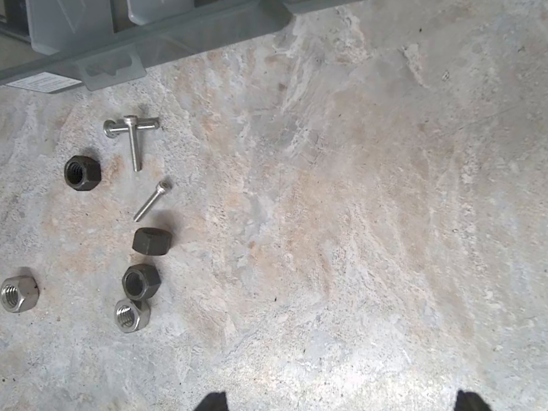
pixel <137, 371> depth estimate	11.4 in
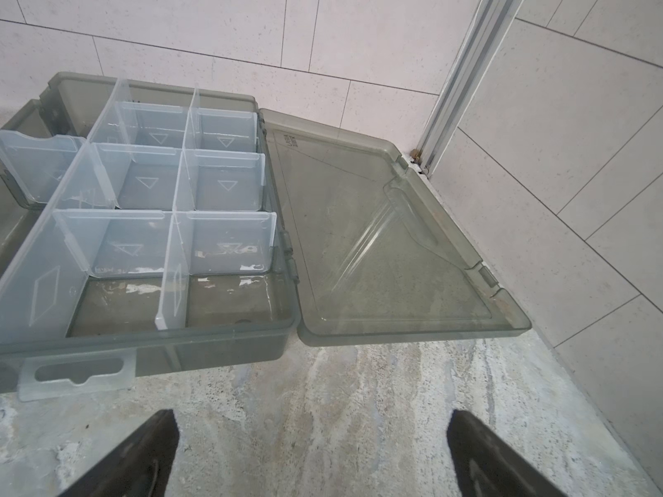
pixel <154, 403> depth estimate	5.8 in
